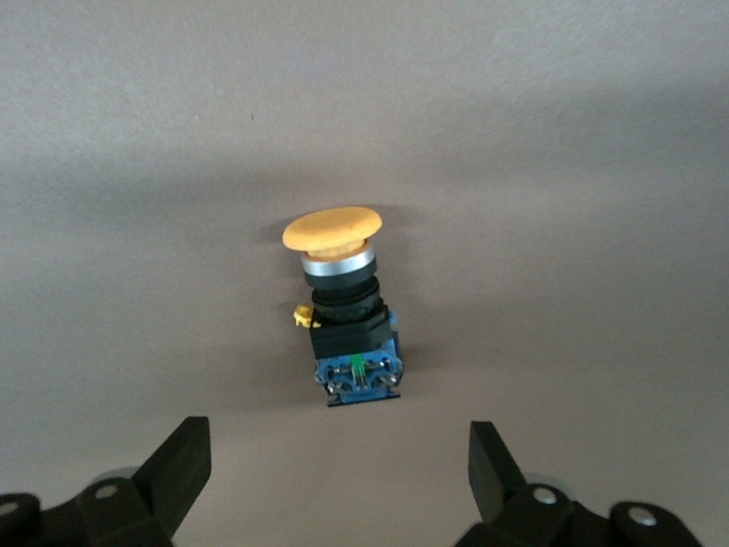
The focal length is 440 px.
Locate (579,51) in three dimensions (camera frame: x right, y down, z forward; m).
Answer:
(0.080, -0.085, 0.165)

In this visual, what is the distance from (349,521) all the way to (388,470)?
4.2cm

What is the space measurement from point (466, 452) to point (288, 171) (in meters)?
0.17

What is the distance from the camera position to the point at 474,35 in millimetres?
163

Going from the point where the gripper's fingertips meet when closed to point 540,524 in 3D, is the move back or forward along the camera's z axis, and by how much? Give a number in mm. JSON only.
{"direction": "back", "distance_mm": 70}

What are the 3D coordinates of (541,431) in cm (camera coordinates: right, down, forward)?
(8.9, 7.8, 22.4)

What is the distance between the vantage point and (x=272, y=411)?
0.721ft

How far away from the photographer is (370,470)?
23.2 cm

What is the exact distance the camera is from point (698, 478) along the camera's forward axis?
235mm

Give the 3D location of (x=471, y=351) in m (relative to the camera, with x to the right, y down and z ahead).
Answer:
(0.049, 0.035, 0.209)

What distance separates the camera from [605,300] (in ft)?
0.66

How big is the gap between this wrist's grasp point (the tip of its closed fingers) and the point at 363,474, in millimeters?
81

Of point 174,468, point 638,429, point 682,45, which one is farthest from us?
point 638,429

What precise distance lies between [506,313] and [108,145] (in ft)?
0.60

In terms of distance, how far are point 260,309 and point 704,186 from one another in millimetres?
198

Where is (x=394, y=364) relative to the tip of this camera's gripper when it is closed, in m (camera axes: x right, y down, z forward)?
(0.021, -0.027, 0.017)

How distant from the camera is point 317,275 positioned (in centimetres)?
16.7

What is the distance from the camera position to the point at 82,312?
0.20 meters

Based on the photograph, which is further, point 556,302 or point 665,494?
point 665,494

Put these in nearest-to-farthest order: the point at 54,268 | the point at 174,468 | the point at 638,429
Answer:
the point at 174,468 → the point at 54,268 → the point at 638,429

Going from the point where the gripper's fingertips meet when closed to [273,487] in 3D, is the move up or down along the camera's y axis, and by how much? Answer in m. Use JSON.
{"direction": "down", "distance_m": 0.050}

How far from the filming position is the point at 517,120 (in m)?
0.17

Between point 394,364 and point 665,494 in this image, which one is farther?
point 665,494

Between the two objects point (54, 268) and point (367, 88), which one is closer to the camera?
point (367, 88)

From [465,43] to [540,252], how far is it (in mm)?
90

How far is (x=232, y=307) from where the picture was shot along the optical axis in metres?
0.20

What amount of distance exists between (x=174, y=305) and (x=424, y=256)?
115 mm
